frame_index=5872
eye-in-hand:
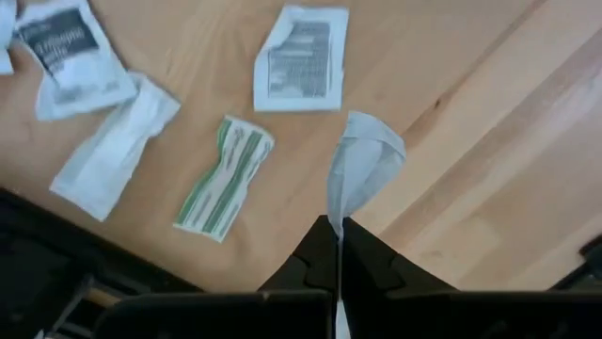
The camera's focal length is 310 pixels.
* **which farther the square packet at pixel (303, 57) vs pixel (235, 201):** pixel (235, 201)
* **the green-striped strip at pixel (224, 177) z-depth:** 0.192 metres
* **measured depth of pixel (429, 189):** 0.217 metres
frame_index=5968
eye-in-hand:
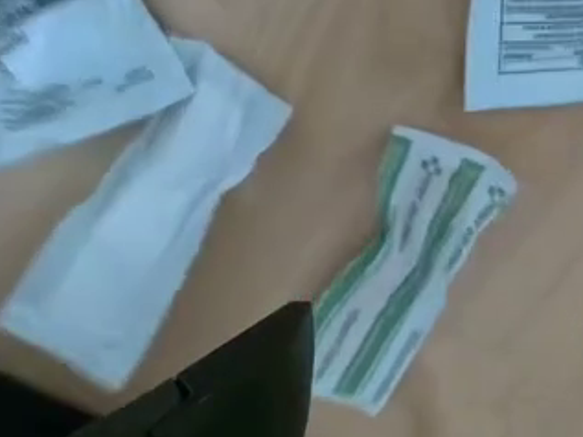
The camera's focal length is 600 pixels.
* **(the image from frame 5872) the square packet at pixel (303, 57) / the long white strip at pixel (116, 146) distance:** 0.116 metres
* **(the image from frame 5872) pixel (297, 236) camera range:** 0.219 metres
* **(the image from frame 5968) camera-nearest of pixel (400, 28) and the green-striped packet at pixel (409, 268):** pixel (400, 28)
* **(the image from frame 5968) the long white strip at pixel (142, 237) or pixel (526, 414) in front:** the long white strip at pixel (142, 237)
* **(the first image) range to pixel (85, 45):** 0.147 metres
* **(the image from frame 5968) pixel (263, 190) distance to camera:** 0.150 metres
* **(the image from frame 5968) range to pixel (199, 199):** 0.144 metres
